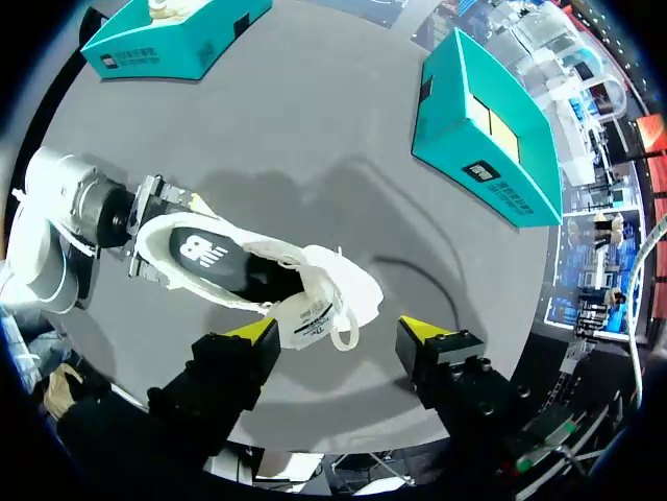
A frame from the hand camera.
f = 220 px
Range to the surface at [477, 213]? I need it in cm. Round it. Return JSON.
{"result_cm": 39}
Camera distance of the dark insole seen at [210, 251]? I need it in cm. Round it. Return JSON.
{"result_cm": 23}
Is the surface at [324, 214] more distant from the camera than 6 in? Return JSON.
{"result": true}
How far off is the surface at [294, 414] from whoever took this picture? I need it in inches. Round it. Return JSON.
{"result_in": 11}
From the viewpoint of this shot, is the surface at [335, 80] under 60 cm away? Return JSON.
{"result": true}
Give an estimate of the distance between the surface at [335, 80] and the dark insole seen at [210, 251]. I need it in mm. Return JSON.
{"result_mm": 337}
